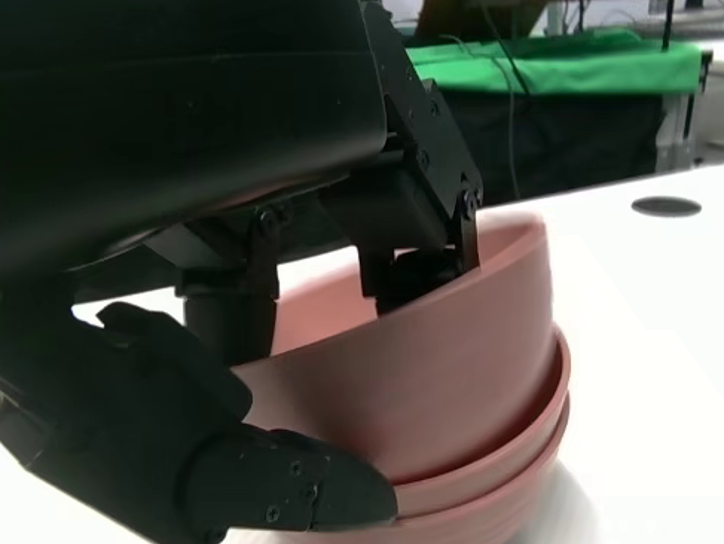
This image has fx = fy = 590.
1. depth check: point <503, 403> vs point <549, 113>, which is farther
Point <549, 113>.
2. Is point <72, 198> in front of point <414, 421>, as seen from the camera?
Yes.
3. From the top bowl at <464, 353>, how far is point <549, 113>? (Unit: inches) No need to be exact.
About 31 inches.
